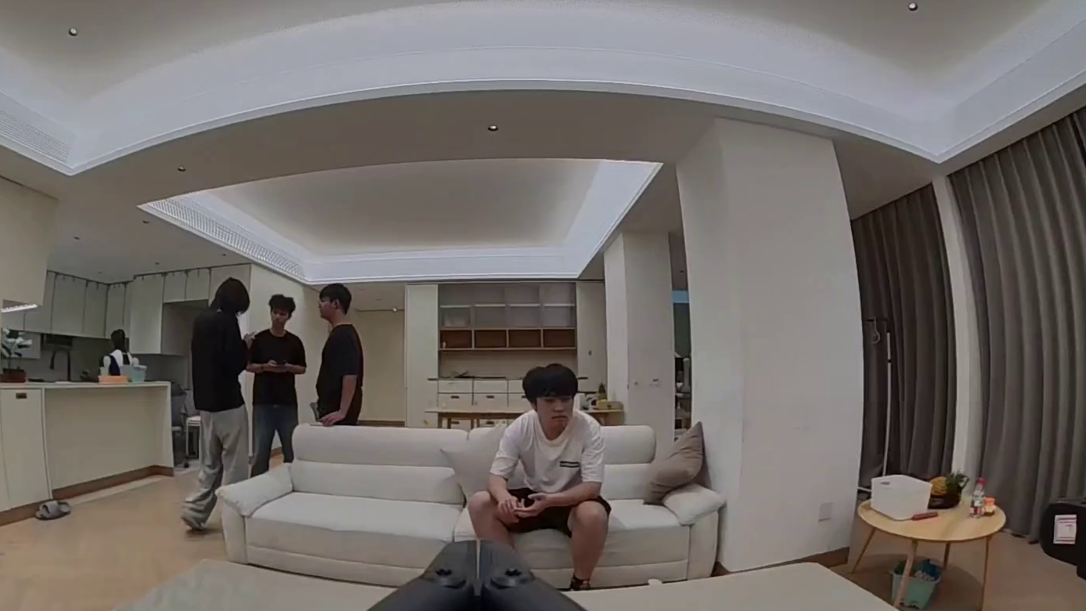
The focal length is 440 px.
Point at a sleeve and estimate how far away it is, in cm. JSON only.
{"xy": [592, 461], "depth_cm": 185.3}
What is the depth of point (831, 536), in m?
1.752
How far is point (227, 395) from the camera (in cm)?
266.7
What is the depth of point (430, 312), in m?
6.202
